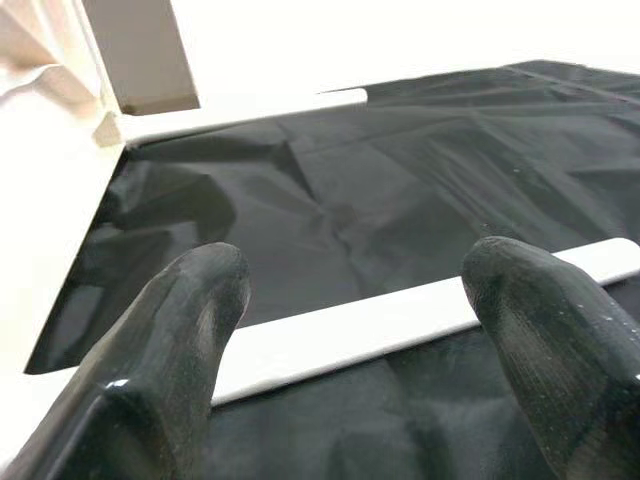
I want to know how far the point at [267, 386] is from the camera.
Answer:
~21.1 centimeters
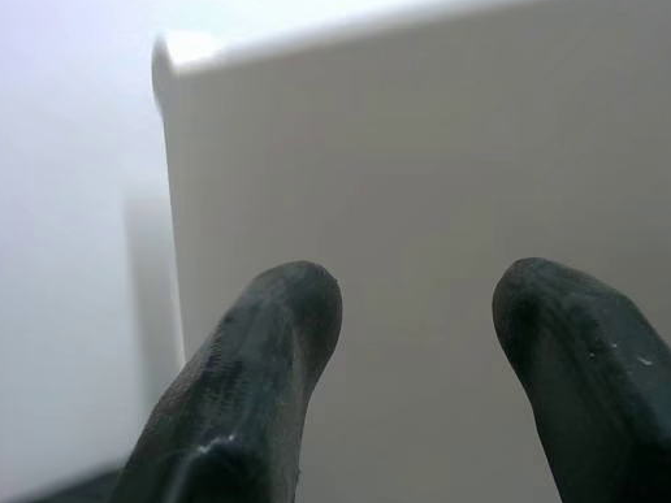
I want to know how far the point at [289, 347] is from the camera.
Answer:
~7.0 centimeters
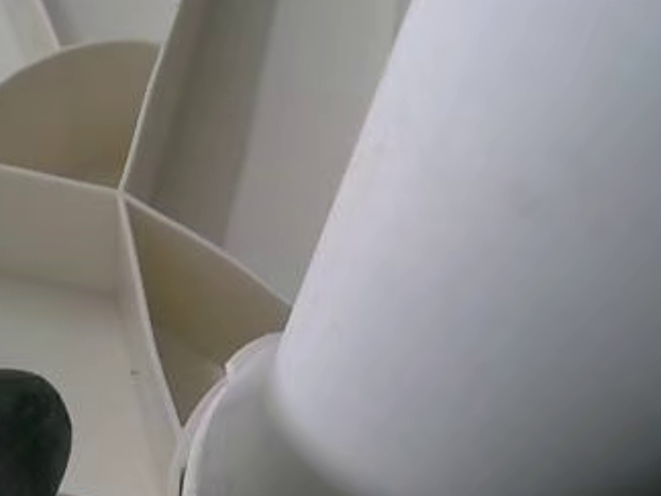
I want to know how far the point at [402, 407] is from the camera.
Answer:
~6.1 centimeters
